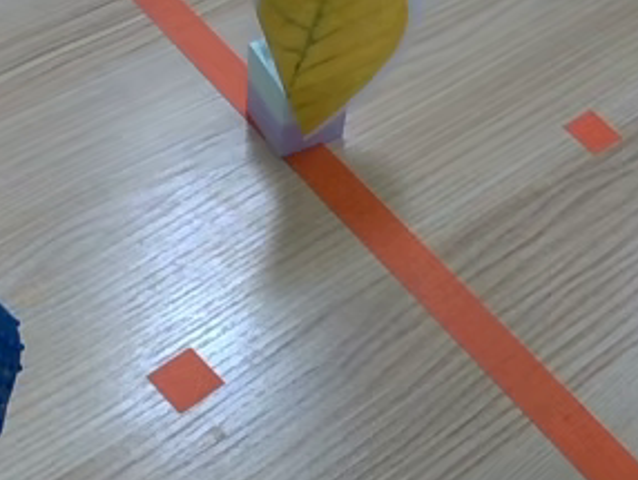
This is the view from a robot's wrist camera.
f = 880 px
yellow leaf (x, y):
x=333, y=14
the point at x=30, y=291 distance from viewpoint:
33 cm.
